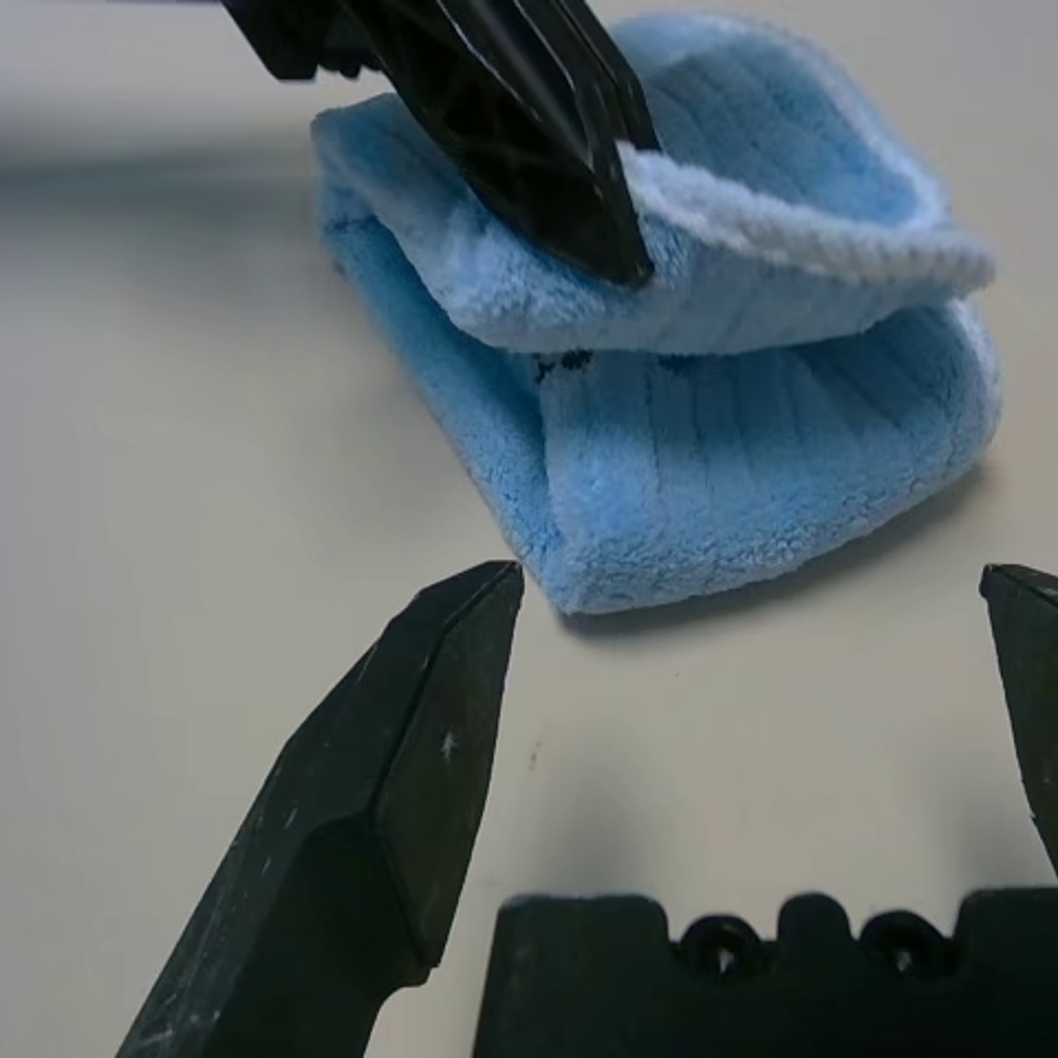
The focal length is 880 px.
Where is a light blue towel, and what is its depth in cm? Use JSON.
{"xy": [657, 468], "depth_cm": 18.7}
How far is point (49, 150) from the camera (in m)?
0.25
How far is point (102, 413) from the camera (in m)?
0.20
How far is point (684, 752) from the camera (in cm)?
17.1
